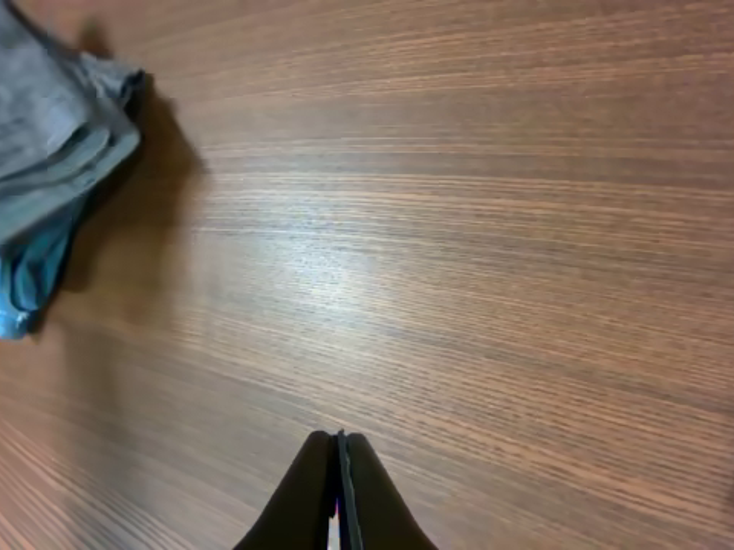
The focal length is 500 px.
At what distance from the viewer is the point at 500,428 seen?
0.859 feet

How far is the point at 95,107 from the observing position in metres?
0.384

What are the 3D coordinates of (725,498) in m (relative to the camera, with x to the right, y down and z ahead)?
(0.151, 0.095, 0.218)

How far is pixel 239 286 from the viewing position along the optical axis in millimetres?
357

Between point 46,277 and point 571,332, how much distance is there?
0.431m

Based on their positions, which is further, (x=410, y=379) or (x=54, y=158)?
(x=54, y=158)

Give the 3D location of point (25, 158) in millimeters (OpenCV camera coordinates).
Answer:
(-263, -90, 362)

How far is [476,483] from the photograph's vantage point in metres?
0.262

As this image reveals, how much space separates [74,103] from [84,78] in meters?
0.046

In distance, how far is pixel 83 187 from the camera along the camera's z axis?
1.295ft

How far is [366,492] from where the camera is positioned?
0.220 feet

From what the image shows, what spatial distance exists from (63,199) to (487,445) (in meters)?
0.368

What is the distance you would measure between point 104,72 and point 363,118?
9.78 inches

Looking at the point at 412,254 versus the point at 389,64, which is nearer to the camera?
the point at 412,254

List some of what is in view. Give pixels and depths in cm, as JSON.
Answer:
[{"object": "denim", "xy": [12, 291], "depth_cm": 41.9}]

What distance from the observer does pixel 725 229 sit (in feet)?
0.763

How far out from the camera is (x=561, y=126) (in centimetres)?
27.2

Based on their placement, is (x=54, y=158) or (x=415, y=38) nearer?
(x=415, y=38)
